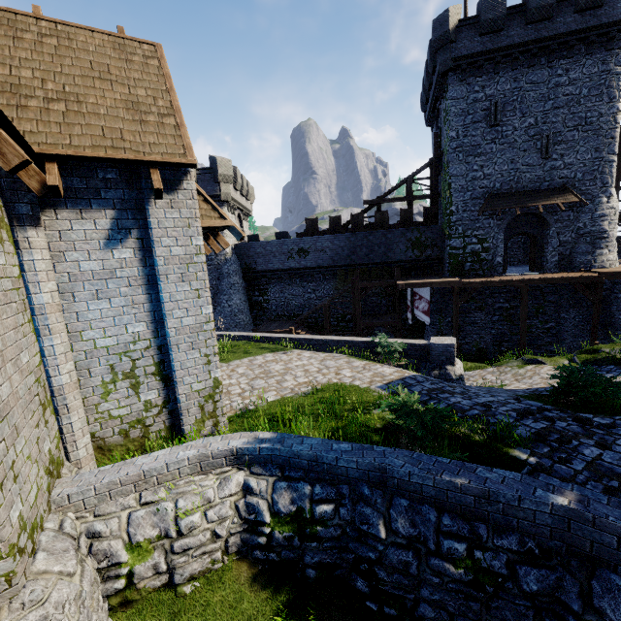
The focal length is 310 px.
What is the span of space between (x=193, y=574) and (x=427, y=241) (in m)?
25.1

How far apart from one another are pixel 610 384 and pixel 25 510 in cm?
1531

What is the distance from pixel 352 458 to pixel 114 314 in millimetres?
5265

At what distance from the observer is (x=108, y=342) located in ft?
20.3

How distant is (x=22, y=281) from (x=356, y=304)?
67.3ft

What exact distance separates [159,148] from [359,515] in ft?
24.2

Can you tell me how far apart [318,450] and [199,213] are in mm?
5271

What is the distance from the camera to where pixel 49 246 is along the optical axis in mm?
5570

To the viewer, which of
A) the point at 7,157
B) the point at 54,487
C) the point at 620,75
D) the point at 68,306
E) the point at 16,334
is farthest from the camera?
the point at 620,75

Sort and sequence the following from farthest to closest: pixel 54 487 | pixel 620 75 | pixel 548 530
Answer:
pixel 620 75 > pixel 54 487 > pixel 548 530

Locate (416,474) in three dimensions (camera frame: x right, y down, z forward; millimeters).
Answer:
(1605, 2485, 4691)

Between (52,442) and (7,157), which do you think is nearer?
(7,157)

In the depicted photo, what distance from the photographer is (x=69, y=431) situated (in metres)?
5.79

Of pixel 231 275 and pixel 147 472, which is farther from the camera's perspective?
pixel 231 275

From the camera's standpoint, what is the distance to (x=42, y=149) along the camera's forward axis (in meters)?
4.95

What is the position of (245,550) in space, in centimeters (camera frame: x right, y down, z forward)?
(-111, 413, 534)

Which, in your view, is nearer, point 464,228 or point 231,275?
point 464,228

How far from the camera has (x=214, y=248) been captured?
917 centimetres

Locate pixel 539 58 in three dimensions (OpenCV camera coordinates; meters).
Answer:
(14.46, -15.86, 19.56)

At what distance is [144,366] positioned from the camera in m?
6.55

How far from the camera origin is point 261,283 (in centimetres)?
2875

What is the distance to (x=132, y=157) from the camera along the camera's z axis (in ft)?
18.2

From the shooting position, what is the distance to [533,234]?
22047 mm
